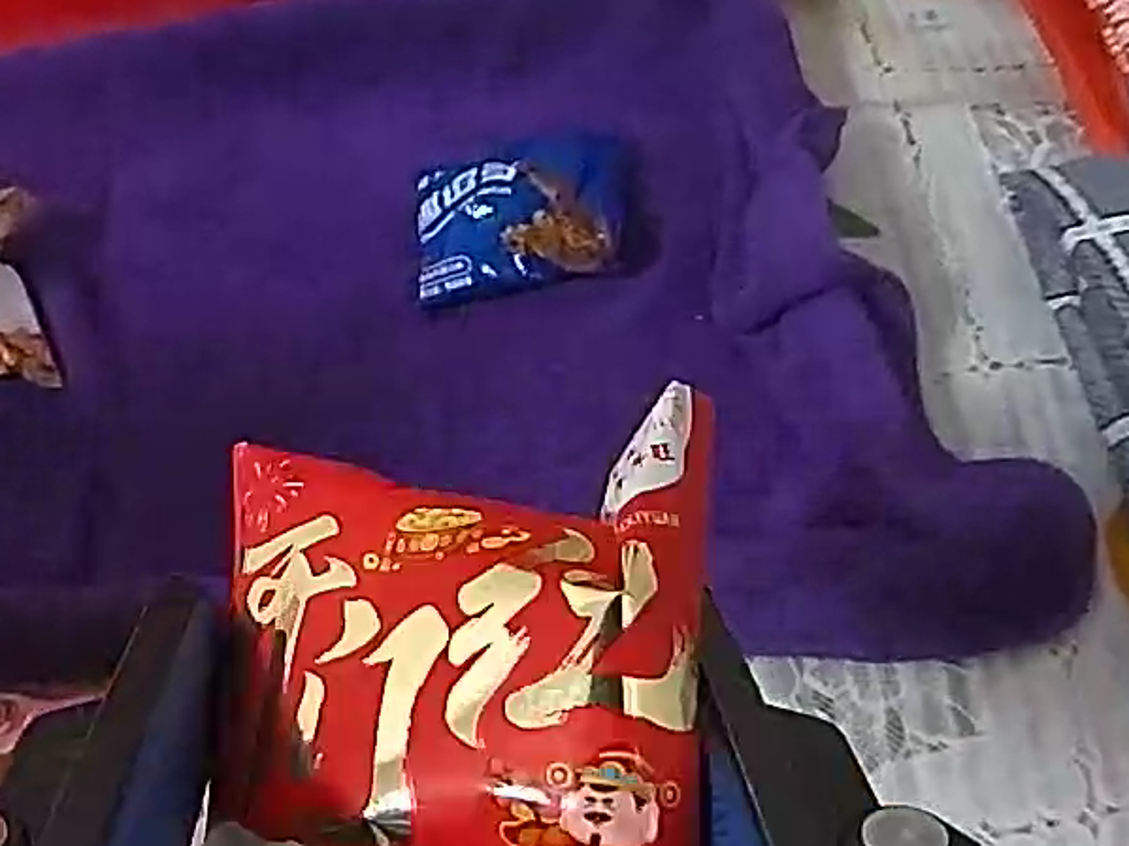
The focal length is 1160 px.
Pulling the purple towel located at (217,255) to centre it in the picture: is the trailing edge its right or left side?

left

If the purple towel located at (217,255) were dragged vertically to the bottom of the photo, would the bottom-right quarter contain it?

no

In a nearest-first ordering of the puffy red foil pack located at (458,698) and the blue cookie pack located at (530,213) by distance from the camera, would placing the blue cookie pack located at (530,213) second be correct or wrong?

correct

